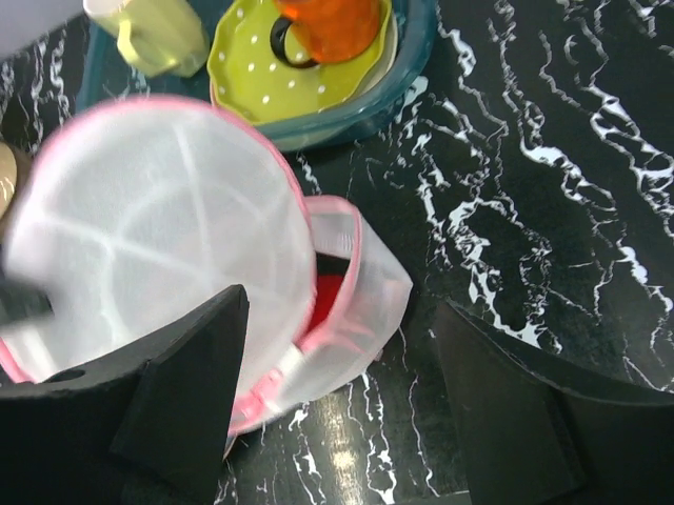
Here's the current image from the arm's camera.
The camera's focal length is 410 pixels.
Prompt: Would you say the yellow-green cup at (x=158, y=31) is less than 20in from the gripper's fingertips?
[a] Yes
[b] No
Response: a

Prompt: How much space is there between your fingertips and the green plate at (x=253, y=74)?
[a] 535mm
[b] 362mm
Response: b

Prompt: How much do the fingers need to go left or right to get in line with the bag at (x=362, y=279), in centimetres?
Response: Right: 1.6cm.

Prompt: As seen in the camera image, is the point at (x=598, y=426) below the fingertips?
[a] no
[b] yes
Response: b

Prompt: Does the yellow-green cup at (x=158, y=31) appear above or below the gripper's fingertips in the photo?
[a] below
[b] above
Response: b

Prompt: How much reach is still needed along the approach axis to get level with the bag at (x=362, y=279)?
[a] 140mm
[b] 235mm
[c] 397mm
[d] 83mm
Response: d

